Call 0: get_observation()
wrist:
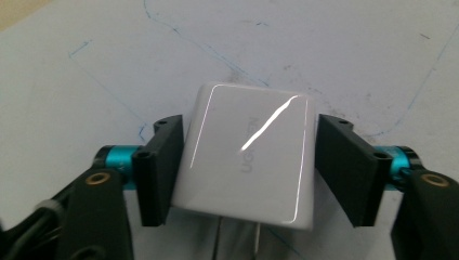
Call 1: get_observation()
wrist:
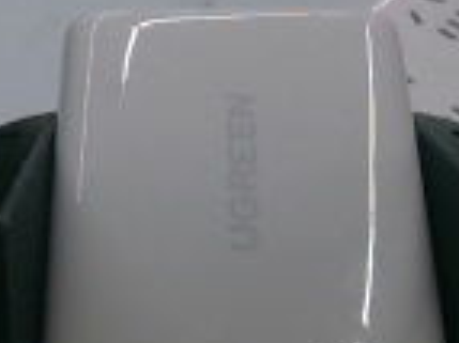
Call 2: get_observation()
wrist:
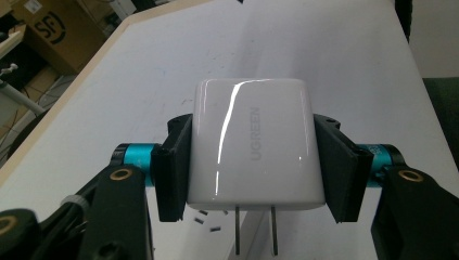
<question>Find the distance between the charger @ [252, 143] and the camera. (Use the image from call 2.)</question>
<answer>~79 mm</answer>
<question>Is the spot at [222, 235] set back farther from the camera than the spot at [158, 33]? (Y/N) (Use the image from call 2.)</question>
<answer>N</answer>
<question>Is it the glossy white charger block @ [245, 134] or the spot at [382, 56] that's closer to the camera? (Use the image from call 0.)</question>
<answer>the glossy white charger block @ [245, 134]</answer>
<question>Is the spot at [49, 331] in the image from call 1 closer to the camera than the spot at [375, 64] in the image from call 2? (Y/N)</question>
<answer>Y</answer>
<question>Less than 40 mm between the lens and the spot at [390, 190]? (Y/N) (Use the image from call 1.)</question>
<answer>N</answer>
